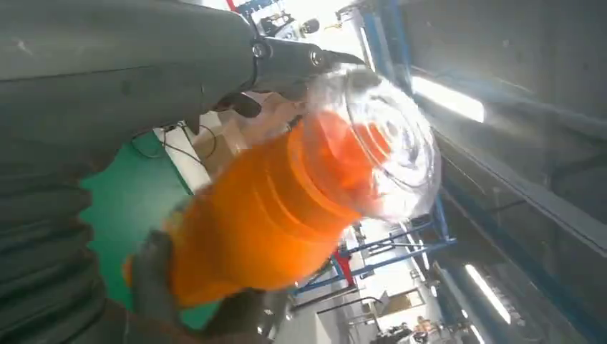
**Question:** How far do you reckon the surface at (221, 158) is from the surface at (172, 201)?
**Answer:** ~257 millimetres

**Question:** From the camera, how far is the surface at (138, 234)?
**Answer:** ~615 millimetres

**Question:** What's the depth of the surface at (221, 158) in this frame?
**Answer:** ~998 millimetres

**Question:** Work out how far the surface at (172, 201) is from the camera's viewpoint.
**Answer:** ~783 millimetres

